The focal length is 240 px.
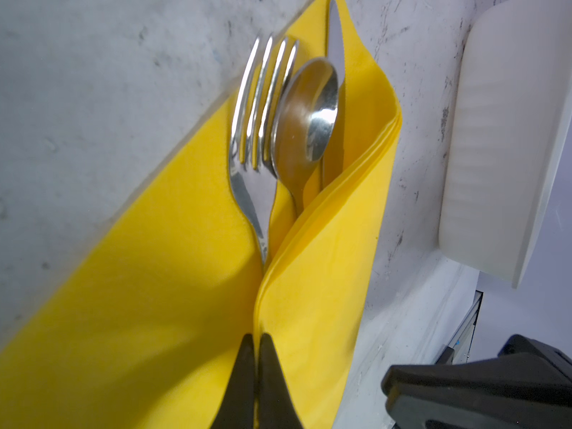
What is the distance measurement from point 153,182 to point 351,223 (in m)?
0.089

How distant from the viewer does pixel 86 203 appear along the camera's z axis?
0.058 meters

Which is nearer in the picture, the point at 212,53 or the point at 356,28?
the point at 212,53

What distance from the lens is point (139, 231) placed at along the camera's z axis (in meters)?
0.067

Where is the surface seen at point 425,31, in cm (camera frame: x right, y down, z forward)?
(9.3, -11.5, 17.4)

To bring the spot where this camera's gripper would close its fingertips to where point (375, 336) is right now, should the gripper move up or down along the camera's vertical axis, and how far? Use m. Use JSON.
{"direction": "down", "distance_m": 0.047}

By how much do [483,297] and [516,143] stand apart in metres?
0.543

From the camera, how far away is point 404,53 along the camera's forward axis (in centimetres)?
15.9

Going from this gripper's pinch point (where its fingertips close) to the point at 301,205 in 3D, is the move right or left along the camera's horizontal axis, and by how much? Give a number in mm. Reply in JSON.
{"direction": "right", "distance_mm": 19}

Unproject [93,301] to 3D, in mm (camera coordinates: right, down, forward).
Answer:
(-54, 23, 62)

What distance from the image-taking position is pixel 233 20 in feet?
0.252

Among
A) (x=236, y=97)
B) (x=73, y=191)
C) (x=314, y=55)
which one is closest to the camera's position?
(x=73, y=191)

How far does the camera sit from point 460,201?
0.239m

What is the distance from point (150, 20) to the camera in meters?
0.060

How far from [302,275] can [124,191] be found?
0.077 metres

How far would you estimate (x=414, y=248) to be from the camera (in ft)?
0.780

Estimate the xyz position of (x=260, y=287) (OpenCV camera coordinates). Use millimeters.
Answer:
(-11, 29, 101)

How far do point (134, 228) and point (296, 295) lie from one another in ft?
0.238

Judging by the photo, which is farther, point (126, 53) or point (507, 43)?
point (507, 43)

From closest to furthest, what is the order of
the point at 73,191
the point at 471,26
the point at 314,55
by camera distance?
1. the point at 73,191
2. the point at 314,55
3. the point at 471,26

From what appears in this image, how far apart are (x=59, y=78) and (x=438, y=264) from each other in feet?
1.156

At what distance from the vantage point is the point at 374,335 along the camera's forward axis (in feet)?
0.701

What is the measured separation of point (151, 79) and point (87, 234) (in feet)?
0.143

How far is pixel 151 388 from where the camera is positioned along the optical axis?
79mm

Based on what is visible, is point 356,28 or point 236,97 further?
point 356,28

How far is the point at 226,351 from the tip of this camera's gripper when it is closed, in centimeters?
1.5

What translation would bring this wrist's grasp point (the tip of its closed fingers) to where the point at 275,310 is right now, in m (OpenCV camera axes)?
(0.007, -0.011, 0.011)
